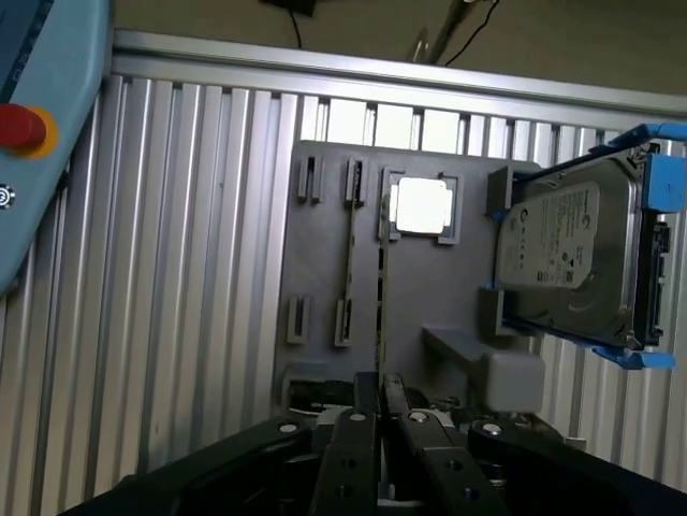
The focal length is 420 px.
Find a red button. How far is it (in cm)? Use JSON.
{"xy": [23, 128], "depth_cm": 27.6}
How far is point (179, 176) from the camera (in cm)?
34.2
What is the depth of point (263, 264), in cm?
34.7
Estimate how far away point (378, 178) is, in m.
0.341
